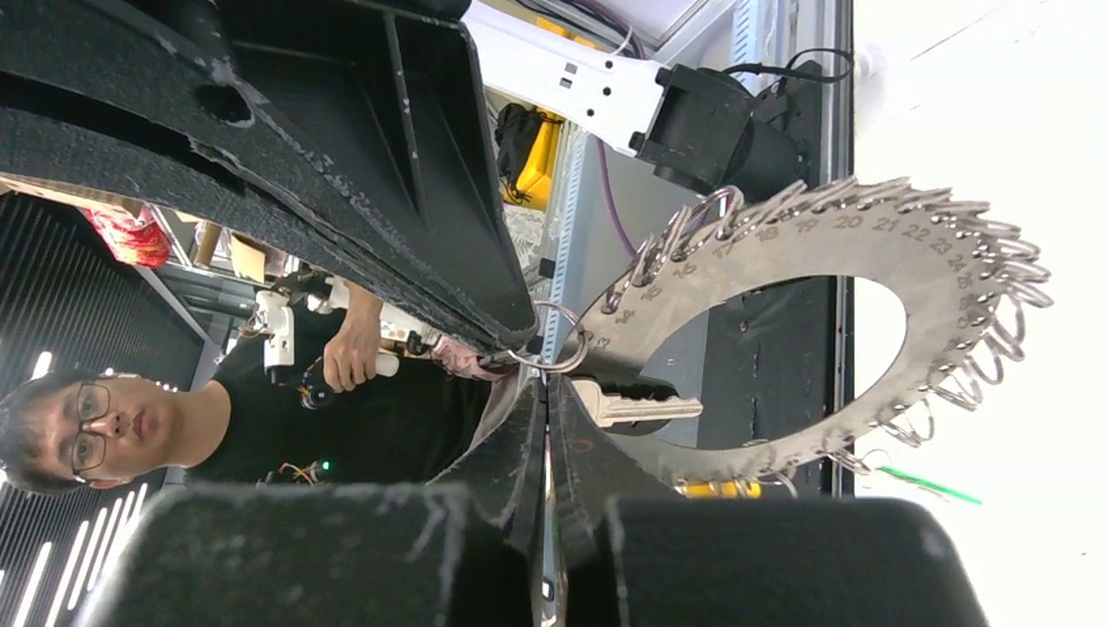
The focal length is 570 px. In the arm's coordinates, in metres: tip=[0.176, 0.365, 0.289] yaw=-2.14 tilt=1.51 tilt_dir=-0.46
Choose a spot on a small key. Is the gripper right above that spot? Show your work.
Small key: at (613, 410)
Spot straight below the gripper: (1080, 505)
Error right in the picture ~ -0.013 m
Error up in the picture ~ 0.004 m
Picture right, in the arm's axes = (cos(yaw), sin(yaw)) = (cos(-2.14), sin(-2.14)) = (-0.539, -0.842)
Picture up, in the arm's axes = (-sin(yaw), cos(yaw)) = (0.842, -0.539)
Move = error right * picture right + error up * picture up = -0.013 * (-0.539, -0.842) + 0.004 * (0.842, -0.539) = (0.010, 0.009) m
Goal = tip + move = (0.176, 0.365) + (0.010, 0.009) = (0.186, 0.374) m
Length of the move = sqrt(0.010**2 + 0.009**2) = 0.013 m
Lined up (within 0.02 m)? 0.013 < 0.02, so yes
